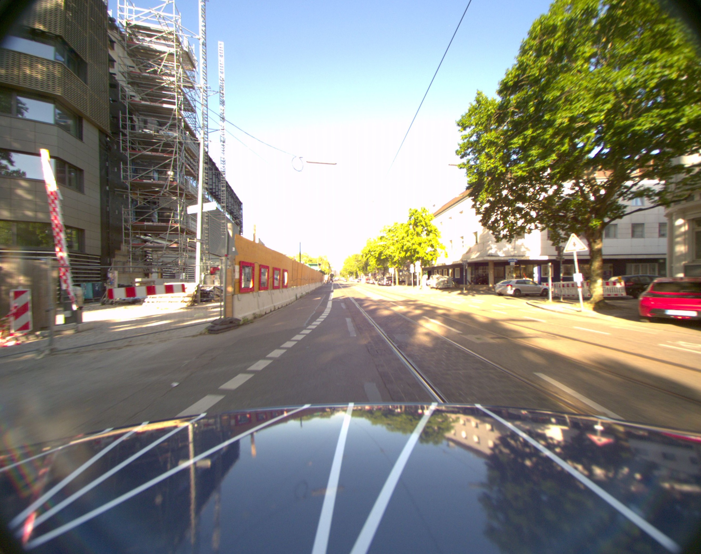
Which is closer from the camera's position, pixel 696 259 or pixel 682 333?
pixel 682 333

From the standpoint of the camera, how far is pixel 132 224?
17135 millimetres

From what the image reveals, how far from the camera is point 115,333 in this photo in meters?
7.64

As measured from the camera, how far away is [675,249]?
1203 cm

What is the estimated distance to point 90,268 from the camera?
585 inches

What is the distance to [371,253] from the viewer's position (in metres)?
46.5

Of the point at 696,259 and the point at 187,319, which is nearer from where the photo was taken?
the point at 187,319

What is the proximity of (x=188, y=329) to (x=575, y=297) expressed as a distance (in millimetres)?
21038

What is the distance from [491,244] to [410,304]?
15.8m

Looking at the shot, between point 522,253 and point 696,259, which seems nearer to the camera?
point 696,259

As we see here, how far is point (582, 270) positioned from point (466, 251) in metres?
12.5

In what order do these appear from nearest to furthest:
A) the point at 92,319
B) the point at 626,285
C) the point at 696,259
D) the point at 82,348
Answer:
the point at 82,348, the point at 92,319, the point at 696,259, the point at 626,285

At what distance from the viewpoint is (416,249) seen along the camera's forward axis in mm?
31046

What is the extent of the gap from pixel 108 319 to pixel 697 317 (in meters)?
20.2

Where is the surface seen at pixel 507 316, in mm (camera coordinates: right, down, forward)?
(6992, 1652, 11032)

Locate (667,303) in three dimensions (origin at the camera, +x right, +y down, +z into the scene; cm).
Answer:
(945, 70, 738)

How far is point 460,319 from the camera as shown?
10104mm

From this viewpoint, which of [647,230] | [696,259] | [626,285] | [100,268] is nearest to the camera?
[696,259]

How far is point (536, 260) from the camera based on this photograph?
23900 mm

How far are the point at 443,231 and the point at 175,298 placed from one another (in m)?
36.3

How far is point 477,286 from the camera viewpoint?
28.7 m

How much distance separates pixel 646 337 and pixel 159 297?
1384 cm

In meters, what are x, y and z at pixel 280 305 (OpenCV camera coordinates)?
(-3.79, 1.37, 12.95)
